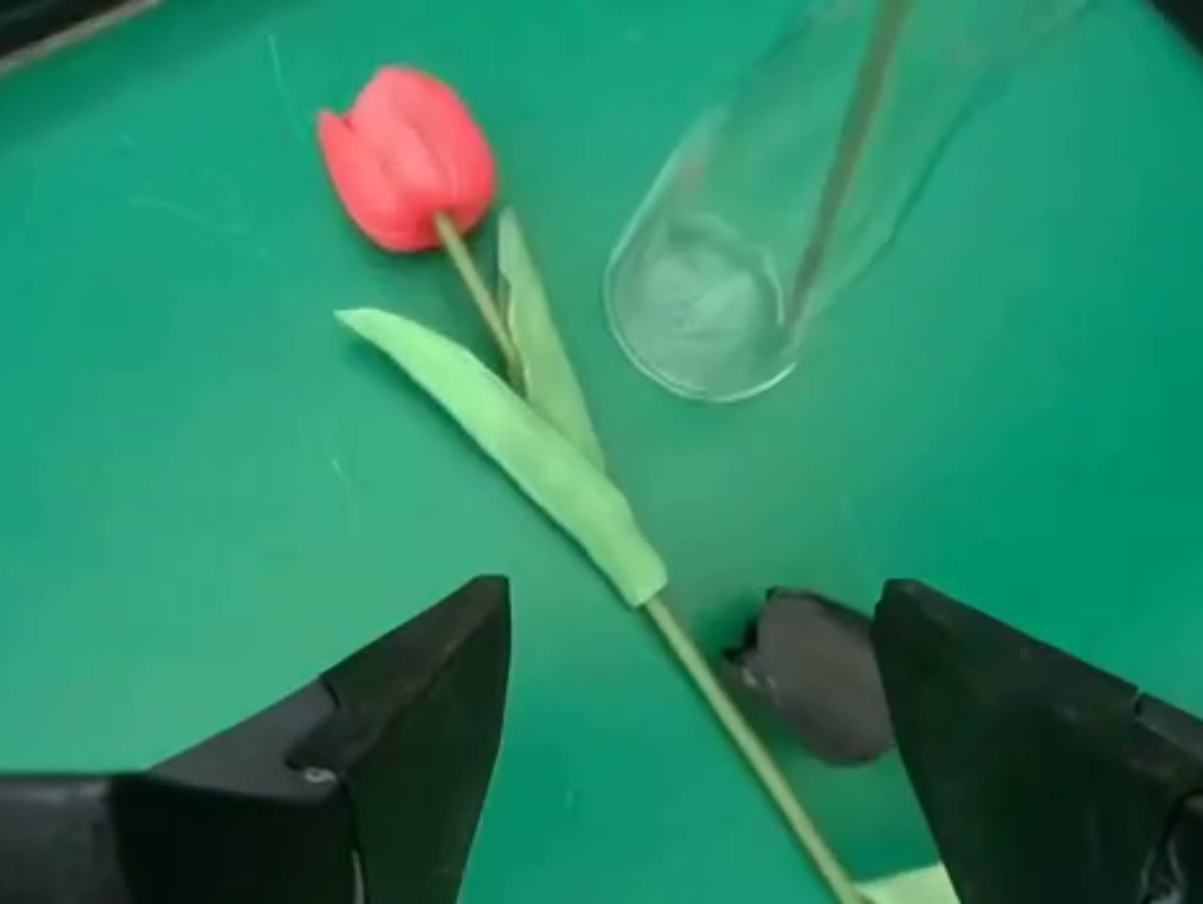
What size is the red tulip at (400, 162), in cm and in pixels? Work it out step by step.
True size ≈ 3.9 cm
Edge pixels: (341, 195), (472, 123)
Size in pixels = sqrt((472 - 341)^2 + (195 - 123)^2) = 149 px
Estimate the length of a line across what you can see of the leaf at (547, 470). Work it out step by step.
True size ≈ 9.5 cm
Edge pixels: (386, 313), (663, 584)
Size in pixels = sqrt((663 - 386)^2 + (584 - 313)^2) = 388 px
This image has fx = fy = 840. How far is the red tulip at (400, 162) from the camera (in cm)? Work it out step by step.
Distance from the camera = focal length * true size / size in pixels = 840 * 3.9 / 149 = 22.0 cm
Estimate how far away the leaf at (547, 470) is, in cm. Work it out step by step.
Distance from the camera = focal length * true size / size in pixels = 840 * 9.5 / 388 = 20.6 cm
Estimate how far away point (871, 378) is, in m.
0.236
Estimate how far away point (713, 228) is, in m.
0.237
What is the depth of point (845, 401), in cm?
23.2
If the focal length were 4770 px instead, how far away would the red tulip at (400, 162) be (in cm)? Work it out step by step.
Distance from the camera = focal length * true size / size in pixels = 4770 * 3.9 / 149 = 124.9 cm
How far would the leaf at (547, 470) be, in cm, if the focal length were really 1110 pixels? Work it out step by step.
Distance from the camera = focal length * true size / size in pixels = 1110 * 9.5 / 388 = 27.2 cm
